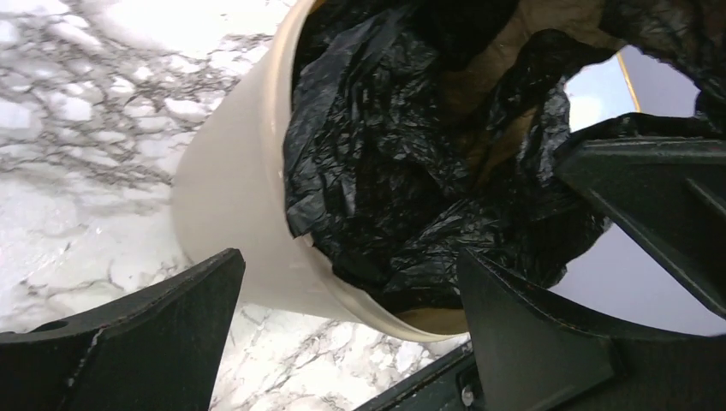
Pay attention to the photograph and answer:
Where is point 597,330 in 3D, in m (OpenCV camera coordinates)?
(0.042, 0.022, 0.066)

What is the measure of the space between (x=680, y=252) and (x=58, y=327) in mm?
182

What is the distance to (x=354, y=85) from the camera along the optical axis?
0.156 m

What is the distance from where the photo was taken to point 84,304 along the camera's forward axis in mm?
296

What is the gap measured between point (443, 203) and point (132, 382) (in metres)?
0.144

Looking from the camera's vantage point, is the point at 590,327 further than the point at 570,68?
No

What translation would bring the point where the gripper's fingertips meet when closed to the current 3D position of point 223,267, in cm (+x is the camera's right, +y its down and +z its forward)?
(-4.2, 0.1, -2.2)

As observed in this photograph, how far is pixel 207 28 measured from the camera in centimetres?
40.4

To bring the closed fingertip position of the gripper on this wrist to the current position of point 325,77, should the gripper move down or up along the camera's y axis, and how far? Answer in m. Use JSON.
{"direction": "up", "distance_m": 0.073}

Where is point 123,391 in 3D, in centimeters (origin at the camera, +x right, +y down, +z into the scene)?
(-4.9, 3.7, 7.5)

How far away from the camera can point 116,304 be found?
8.9cm

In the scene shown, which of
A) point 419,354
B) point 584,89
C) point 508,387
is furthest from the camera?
point 584,89

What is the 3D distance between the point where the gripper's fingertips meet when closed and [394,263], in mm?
31

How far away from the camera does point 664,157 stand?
0.364 ft

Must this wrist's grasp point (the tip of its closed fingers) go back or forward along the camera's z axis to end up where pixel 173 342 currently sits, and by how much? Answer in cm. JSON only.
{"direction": "back", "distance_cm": 5.6}

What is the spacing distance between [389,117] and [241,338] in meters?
0.302

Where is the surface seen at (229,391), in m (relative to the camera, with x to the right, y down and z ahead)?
(-0.134, 0.178, 0.359)

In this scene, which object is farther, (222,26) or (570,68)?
(222,26)

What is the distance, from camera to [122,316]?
0.260ft

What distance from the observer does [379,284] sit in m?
0.162

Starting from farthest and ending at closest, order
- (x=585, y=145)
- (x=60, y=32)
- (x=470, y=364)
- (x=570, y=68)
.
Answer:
1. (x=470, y=364)
2. (x=60, y=32)
3. (x=570, y=68)
4. (x=585, y=145)

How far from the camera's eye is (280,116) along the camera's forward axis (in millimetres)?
148

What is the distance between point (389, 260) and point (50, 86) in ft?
1.080

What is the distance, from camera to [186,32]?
0.388m

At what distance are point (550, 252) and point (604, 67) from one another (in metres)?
0.663

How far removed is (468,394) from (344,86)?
581mm

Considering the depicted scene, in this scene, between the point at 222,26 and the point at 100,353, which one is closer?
the point at 100,353
